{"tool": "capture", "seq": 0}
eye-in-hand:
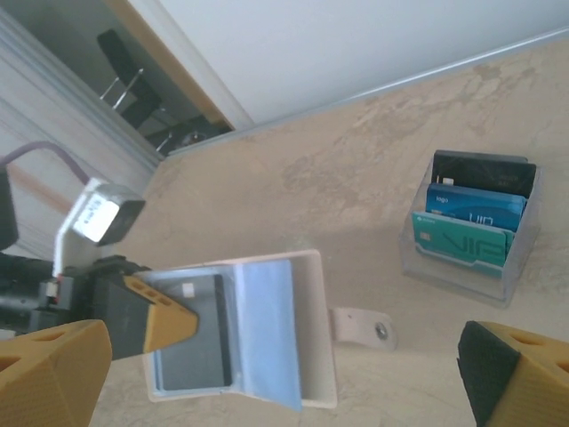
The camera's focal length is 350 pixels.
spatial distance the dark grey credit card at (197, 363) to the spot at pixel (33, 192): 68.5 centimetres.
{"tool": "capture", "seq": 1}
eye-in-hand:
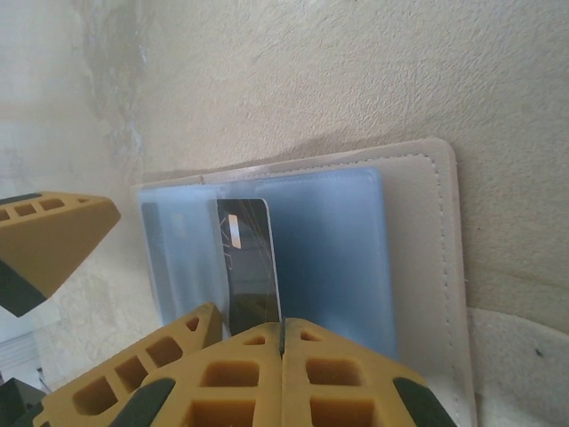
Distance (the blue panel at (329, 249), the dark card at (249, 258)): 2.8 centimetres.
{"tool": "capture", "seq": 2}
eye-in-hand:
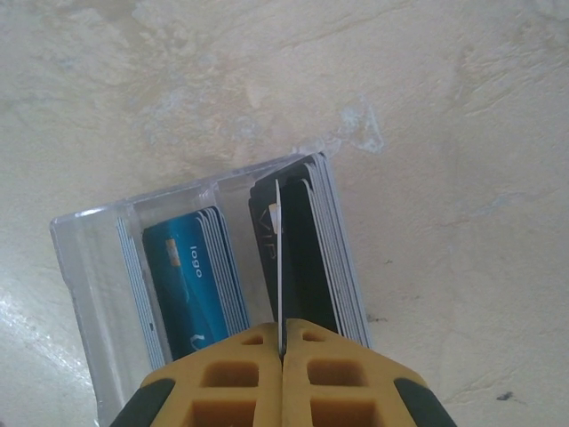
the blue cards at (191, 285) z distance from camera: 13.1 centimetres.
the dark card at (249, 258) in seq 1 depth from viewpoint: 11.5 centimetres.
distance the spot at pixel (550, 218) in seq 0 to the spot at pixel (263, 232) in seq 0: 36.6 centimetres.
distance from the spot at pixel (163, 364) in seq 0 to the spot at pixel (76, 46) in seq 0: 328.6 centimetres.
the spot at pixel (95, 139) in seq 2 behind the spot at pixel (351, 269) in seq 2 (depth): 7.5 centimetres.
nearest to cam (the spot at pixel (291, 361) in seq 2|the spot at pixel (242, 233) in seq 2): The spot at pixel (291, 361) in seq 2.
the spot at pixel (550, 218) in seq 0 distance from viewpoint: 34.2 centimetres.
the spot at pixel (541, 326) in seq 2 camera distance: 18.8 centimetres.
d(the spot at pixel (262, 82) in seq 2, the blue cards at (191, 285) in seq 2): 11.0 centimetres.
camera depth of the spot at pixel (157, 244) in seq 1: 17.5 centimetres.
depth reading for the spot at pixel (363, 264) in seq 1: 9.7 centimetres.
